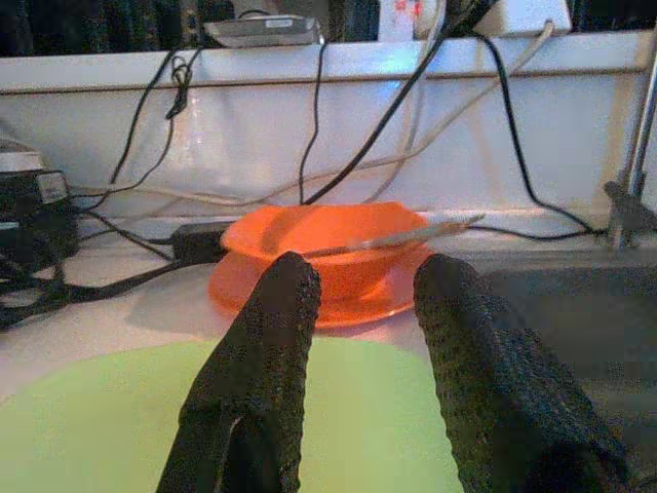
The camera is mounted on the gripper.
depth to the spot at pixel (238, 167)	53.2 cm
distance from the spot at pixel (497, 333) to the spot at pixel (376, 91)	46.7 cm
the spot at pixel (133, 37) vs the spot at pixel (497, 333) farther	the spot at pixel (133, 37)
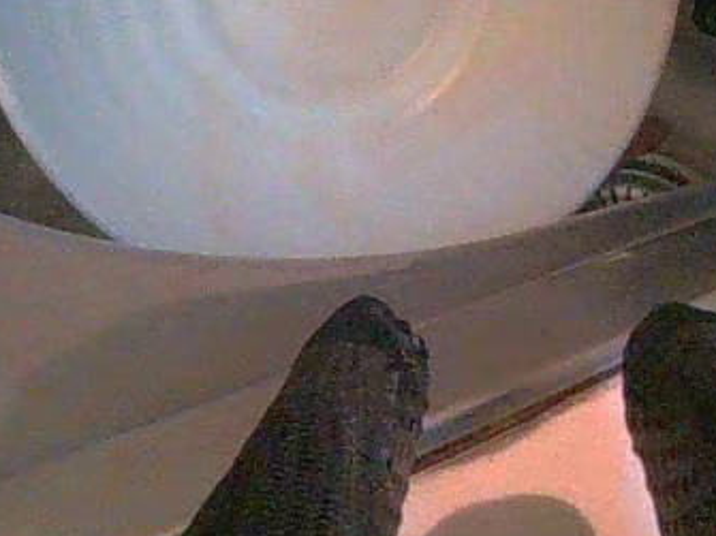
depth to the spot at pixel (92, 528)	10.0 cm
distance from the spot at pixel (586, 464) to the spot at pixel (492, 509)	1.5 cm
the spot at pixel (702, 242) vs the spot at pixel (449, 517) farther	the spot at pixel (702, 242)
